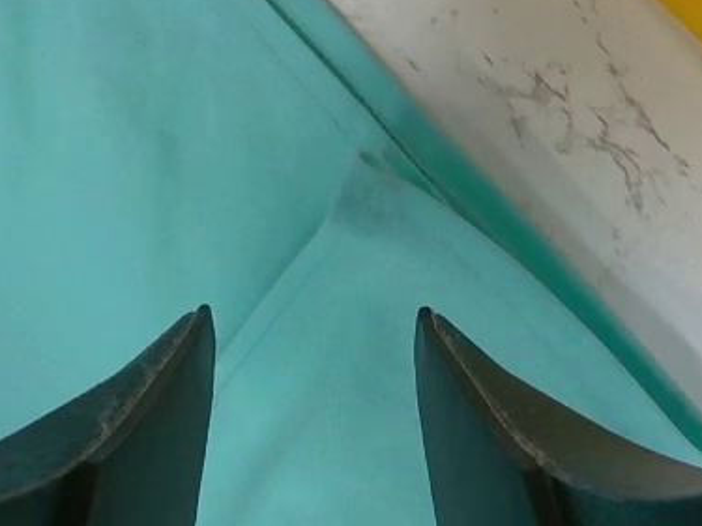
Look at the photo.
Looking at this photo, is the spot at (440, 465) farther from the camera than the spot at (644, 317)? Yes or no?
No
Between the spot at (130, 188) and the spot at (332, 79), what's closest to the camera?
the spot at (332, 79)
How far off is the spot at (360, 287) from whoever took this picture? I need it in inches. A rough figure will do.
It's roughly 9 inches from the lens.
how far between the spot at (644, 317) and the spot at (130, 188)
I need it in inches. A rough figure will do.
It comes to 7 inches.
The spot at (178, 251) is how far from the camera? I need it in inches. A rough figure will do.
The spot at (178, 251) sits about 10 inches away.
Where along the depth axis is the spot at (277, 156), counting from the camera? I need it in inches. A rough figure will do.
Maybe 9 inches.
